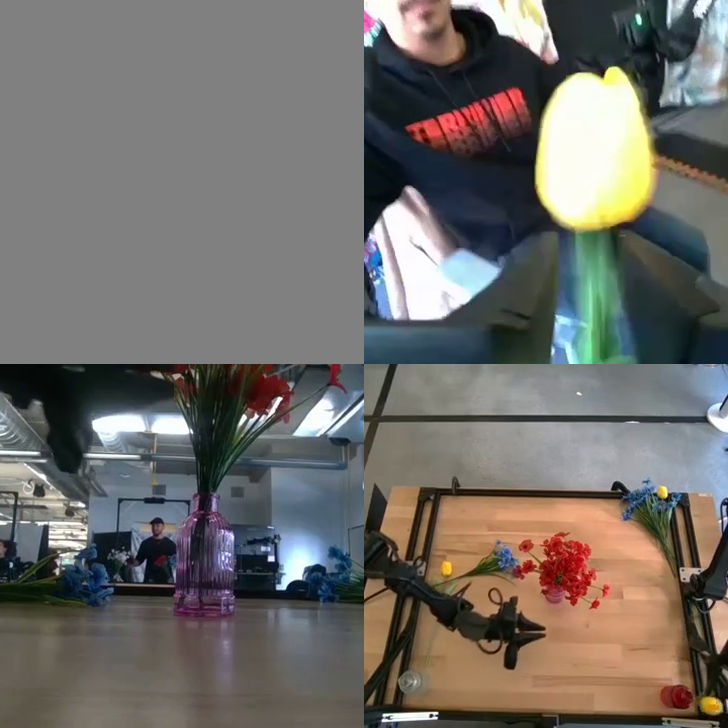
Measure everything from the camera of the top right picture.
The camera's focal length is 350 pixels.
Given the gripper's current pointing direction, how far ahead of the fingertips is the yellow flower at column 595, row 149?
The yellow flower at column 595, row 149 is 0.4 in ahead.
